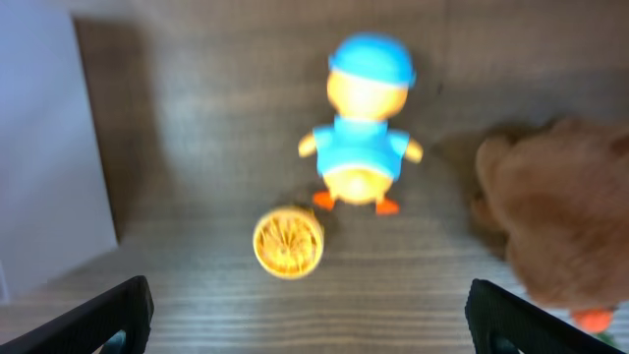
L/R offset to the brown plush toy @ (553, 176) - 122 mm right
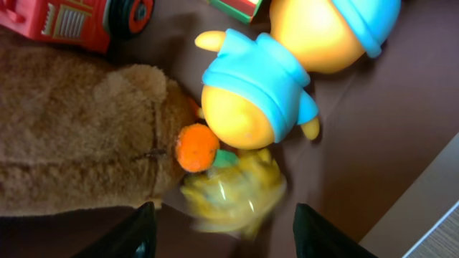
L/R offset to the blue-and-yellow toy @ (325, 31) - 41 mm right
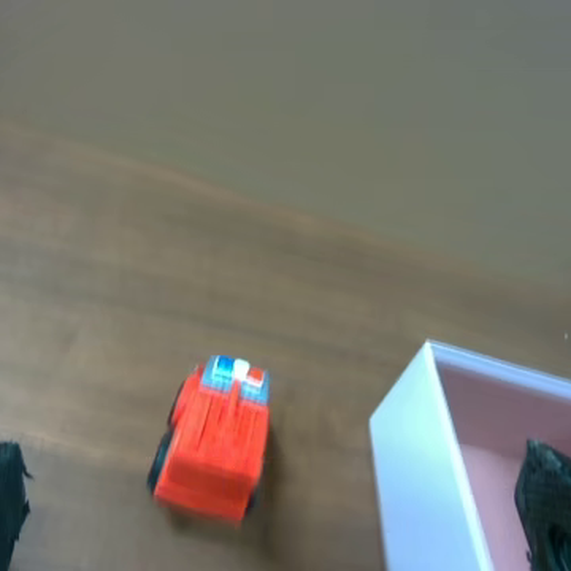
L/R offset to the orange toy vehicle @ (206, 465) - 34 mm left
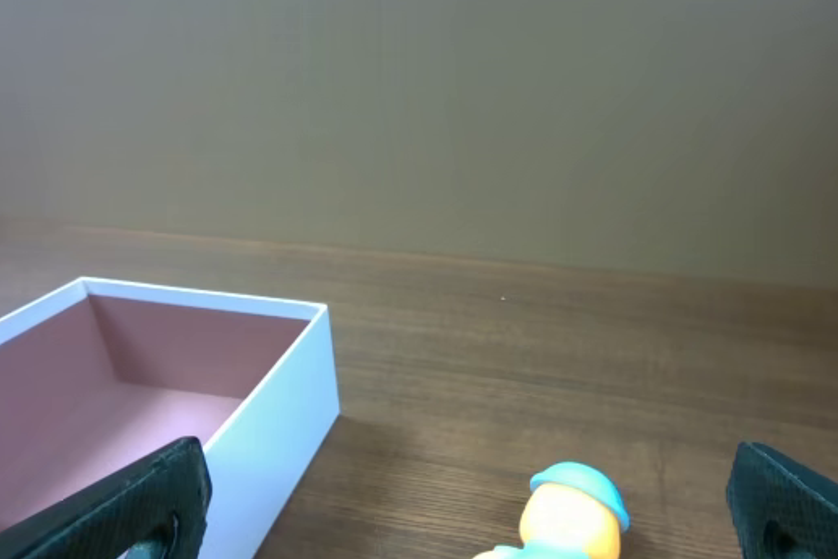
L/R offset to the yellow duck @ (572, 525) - 49 mm right
